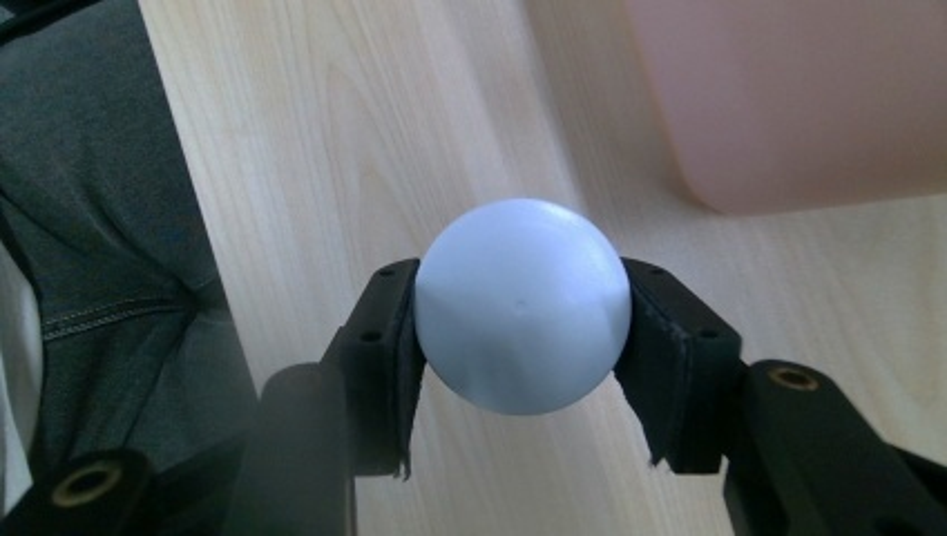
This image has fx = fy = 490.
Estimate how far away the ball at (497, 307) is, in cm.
8.6
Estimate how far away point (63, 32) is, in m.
0.277
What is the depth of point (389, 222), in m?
0.188
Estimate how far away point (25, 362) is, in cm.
25.6
